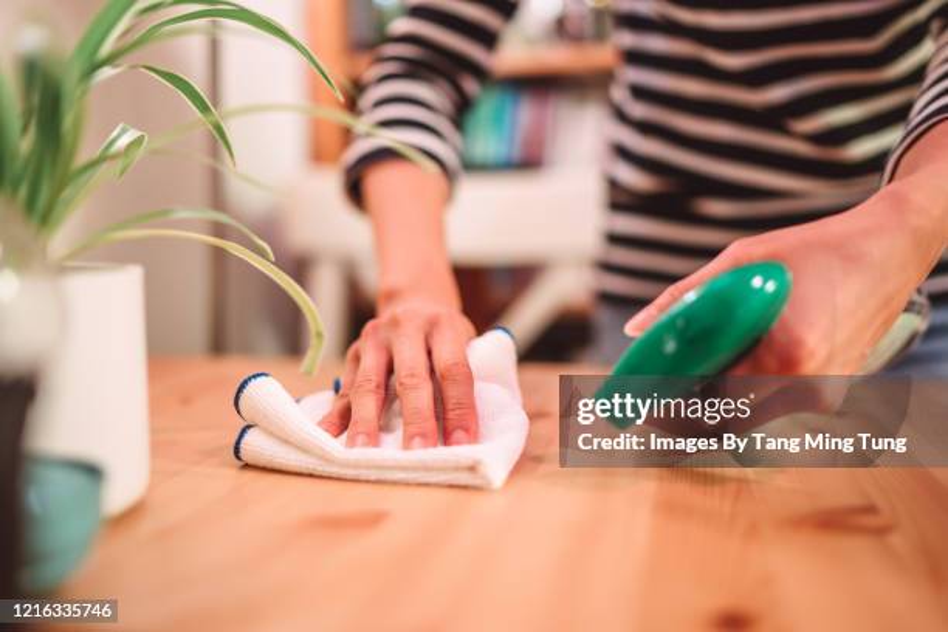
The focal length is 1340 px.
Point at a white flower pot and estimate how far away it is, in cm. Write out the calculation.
Location: (99, 380)
Opposite edges: (96, 265), (106, 513)
Size in pixels = √((106 − 96)² + (513 − 265)²) = 248 px
Real size ≈ 15.7 cm
Distance from the camera = focal length × real size ÷ size in pixels = 1340 × 15.7 ÷ 248 = 84.8 cm
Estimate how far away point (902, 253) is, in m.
0.91
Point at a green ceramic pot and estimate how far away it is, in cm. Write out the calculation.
Location: (56, 519)
Opposite edges: (42, 592), (68, 462)
Size in pixels = √((68 − 42)² + (592 − 462)²) = 133 px
Real size ≈ 7.7 cm
Distance from the camera = focal length × real size ÷ size in pixels = 1340 × 7.7 ÷ 133 = 77.6 cm
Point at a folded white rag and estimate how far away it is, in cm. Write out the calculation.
Location: (389, 462)
Opposite edges: (234, 443), (525, 422)
Size in pixels = √((525 − 234)² + (443 − 422)²) = 292 px
Real size ≈ 21.7 cm
Distance from the camera = focal length × real size ÷ size in pixels = 1340 × 21.7 ÷ 292 = 99.6 cm
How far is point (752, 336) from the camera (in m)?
0.85
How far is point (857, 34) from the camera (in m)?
1.39
